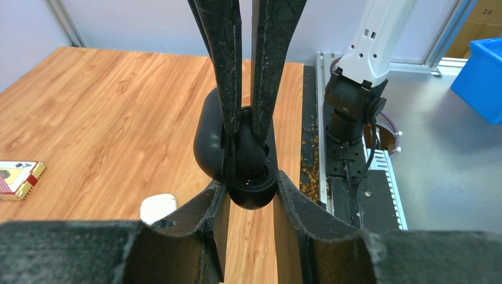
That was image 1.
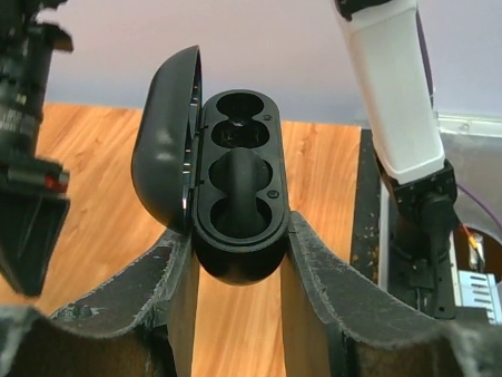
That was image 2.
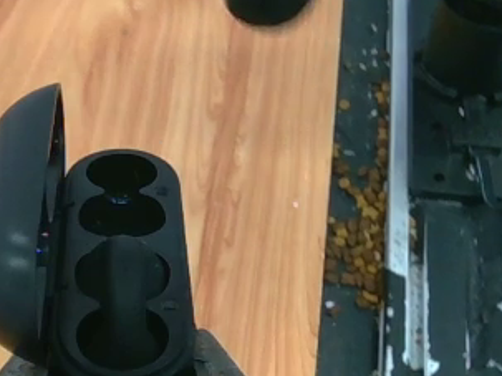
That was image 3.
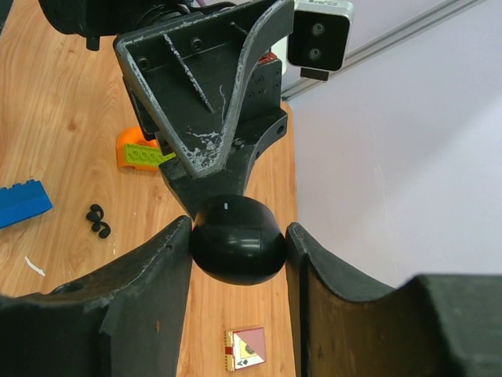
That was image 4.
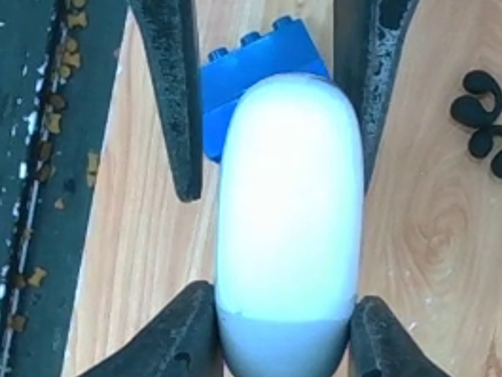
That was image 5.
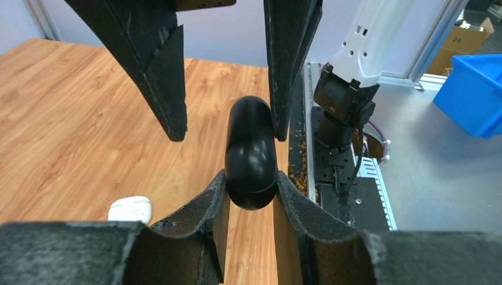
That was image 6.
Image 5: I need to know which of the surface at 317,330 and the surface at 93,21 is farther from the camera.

The surface at 93,21.

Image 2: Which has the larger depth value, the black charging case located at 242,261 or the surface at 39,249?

The surface at 39,249.

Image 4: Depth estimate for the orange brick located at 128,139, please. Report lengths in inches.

21.9 in.

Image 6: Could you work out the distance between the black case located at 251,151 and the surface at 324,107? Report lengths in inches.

12.8 in.

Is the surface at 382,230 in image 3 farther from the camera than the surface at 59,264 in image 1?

Yep.

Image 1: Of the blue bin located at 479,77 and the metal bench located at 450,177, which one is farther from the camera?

The blue bin.

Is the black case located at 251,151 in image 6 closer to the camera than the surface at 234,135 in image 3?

Yep.

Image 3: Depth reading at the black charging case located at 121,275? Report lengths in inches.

4.7 in.

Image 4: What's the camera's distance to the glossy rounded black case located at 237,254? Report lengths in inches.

4.9 in.

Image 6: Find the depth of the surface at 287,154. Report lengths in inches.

18.2 in.

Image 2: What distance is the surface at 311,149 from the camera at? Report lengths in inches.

29.7 in.

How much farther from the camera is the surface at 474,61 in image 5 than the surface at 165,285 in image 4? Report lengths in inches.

10.8 in.

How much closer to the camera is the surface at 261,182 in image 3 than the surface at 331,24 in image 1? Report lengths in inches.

8.3 in.

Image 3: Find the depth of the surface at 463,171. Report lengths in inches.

17.4 in.

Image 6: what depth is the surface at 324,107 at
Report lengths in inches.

16.1 in.

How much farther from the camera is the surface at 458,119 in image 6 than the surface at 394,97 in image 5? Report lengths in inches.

6.9 in.

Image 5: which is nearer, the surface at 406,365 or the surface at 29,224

The surface at 406,365.

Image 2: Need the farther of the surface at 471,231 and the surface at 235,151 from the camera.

The surface at 471,231.

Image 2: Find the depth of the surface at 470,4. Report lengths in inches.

26.9 in.

